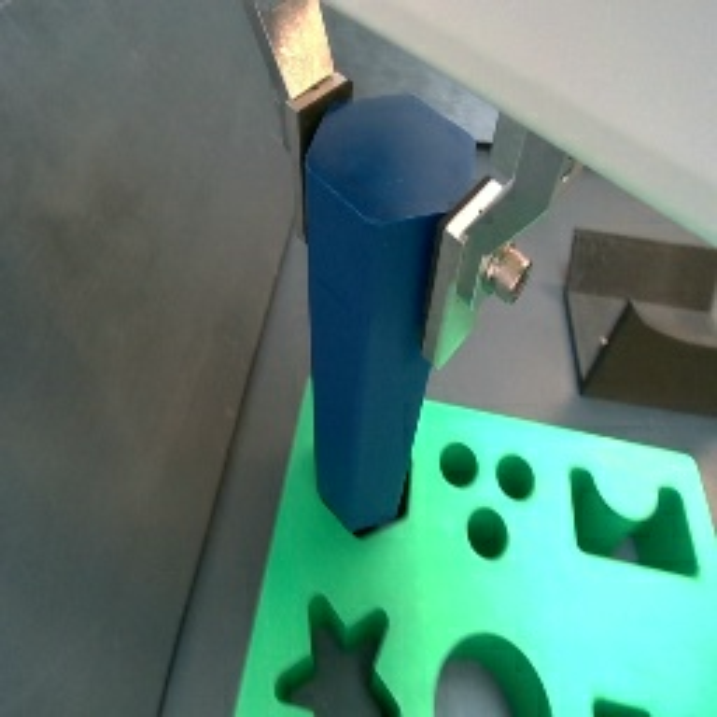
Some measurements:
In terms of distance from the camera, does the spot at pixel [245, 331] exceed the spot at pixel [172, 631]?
Yep
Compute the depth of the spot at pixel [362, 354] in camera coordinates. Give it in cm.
14.6 centimeters
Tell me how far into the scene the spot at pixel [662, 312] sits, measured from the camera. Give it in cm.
36.4 centimeters
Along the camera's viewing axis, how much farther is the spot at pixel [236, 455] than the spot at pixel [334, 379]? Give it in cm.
13.4 centimeters
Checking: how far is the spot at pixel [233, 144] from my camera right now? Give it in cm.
37.1 centimeters
